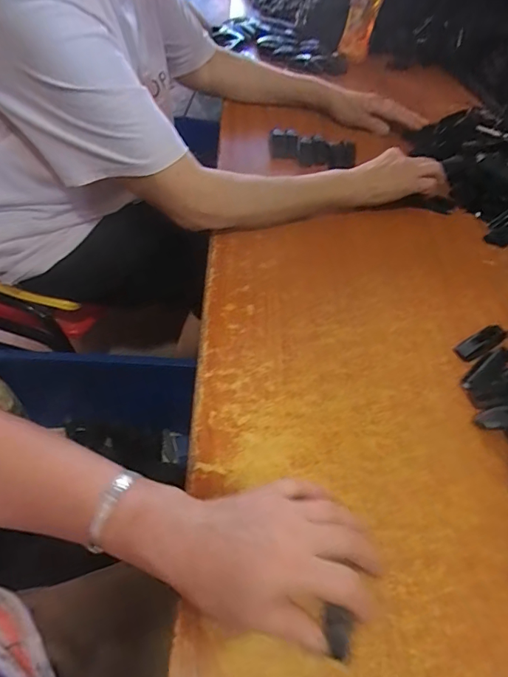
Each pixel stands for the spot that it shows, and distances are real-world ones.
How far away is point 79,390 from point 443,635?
66.3 cm

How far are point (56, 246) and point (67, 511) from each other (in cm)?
43.4

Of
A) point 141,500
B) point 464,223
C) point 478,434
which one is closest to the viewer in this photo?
point 141,500

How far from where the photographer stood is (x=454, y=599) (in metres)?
0.369

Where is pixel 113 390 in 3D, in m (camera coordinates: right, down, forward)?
(-0.264, 0.096, 0.828)

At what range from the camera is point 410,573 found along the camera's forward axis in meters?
0.376

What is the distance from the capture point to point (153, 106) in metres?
0.472

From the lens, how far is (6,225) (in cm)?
60.0

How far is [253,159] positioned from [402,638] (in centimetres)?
62.1

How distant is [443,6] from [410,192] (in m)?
0.757

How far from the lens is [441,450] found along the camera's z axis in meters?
0.438

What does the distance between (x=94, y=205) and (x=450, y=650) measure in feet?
2.061

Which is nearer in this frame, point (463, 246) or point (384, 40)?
point (463, 246)

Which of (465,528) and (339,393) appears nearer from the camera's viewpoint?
(465,528)

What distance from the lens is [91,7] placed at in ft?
1.399

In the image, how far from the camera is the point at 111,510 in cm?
30.5

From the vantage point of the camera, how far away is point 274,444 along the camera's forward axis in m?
0.422

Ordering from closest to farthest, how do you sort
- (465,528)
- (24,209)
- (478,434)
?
(465,528) → (478,434) → (24,209)

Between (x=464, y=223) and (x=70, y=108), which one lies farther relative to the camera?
(x=464, y=223)

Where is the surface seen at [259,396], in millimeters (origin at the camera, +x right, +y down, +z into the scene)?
(5, 56, 449)

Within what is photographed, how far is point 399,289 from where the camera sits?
1.818 ft

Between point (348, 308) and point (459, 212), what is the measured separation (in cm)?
28.0

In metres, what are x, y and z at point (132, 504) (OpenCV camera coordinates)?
(-0.084, 0.113, 0.312)
